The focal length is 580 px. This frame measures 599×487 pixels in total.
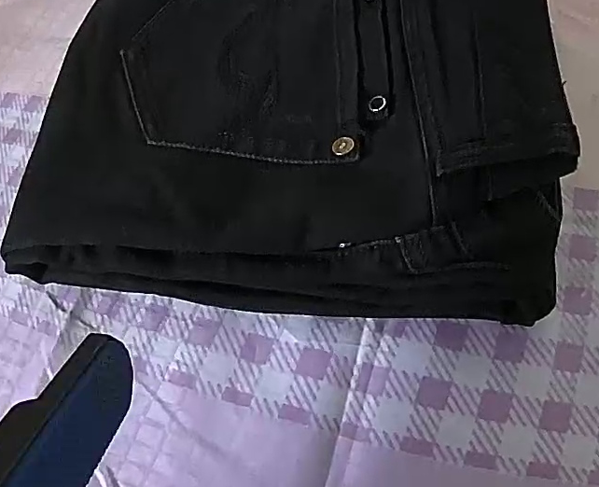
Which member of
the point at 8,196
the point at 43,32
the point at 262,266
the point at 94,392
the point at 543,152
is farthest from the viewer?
the point at 43,32

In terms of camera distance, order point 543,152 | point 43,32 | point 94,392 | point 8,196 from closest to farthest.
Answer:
1. point 94,392
2. point 543,152
3. point 8,196
4. point 43,32

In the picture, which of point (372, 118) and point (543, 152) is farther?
point (372, 118)

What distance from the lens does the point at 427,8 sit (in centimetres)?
25.3

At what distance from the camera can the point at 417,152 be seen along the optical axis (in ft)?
0.773

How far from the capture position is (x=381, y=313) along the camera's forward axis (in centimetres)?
23.5

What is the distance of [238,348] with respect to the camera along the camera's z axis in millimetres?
244

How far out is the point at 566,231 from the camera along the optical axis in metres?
0.242

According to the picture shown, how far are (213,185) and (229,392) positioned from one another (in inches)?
3.46

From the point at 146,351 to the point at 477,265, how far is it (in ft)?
0.481

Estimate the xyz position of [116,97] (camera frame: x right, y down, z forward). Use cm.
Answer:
(-9.4, -7.1, 27.6)

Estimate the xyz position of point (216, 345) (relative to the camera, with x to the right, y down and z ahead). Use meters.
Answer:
(-0.036, 0.044, 0.245)

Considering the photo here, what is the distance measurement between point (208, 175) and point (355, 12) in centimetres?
11.0

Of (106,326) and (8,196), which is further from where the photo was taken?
(8,196)

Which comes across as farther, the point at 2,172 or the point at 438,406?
the point at 2,172

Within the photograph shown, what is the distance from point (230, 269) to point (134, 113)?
0.096 m

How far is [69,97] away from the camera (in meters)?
0.277

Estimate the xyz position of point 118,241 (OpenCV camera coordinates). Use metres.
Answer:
(-0.078, 0.000, 0.241)

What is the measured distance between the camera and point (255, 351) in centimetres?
24.2

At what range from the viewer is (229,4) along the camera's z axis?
0.951 ft

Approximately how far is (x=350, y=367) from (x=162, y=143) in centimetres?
13.1

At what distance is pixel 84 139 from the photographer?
0.267 meters

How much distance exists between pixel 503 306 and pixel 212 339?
4.86 inches
